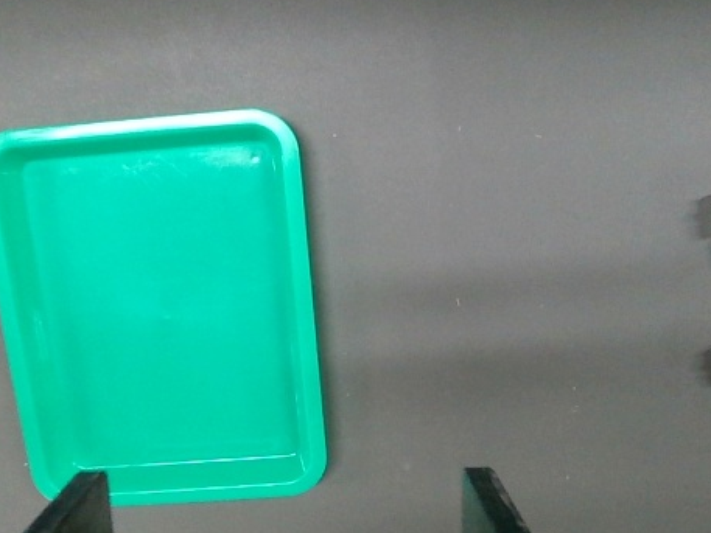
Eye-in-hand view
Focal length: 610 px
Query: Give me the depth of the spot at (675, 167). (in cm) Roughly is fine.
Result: 51 cm
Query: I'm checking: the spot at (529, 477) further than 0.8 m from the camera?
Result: no
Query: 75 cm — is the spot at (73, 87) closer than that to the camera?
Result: yes
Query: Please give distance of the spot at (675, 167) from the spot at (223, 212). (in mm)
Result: 379 mm
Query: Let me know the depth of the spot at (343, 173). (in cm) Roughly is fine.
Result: 51 cm
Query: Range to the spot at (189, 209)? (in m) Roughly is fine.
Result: 0.51 m
